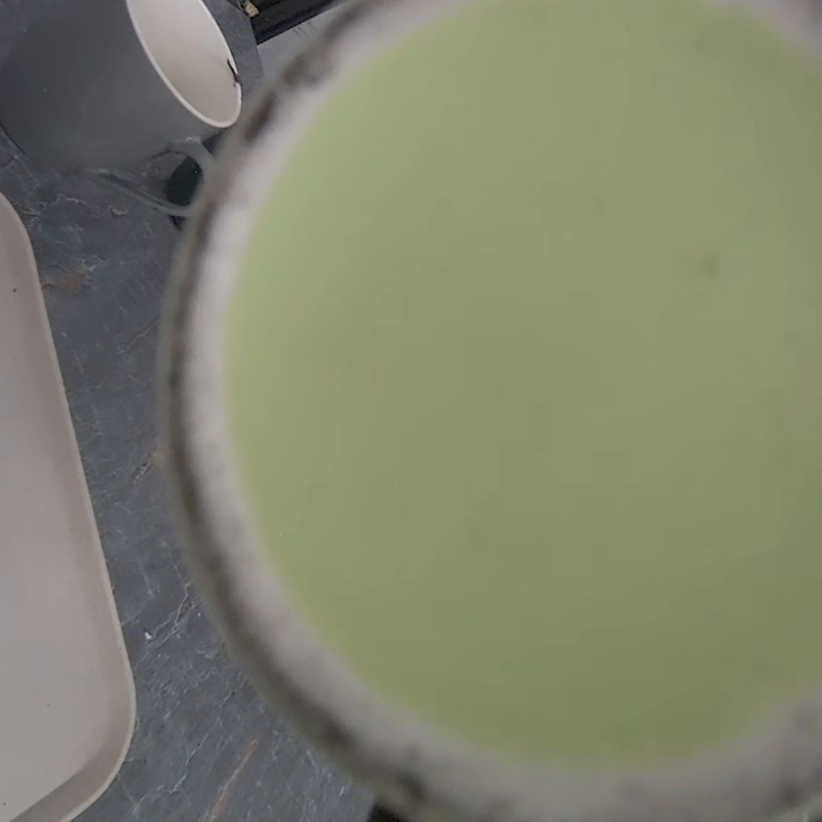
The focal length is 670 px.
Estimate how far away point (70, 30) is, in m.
0.314
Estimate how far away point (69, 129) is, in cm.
33.5
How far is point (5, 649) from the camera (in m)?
0.273
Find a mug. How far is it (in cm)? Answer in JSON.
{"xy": [118, 79], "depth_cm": 31.5}
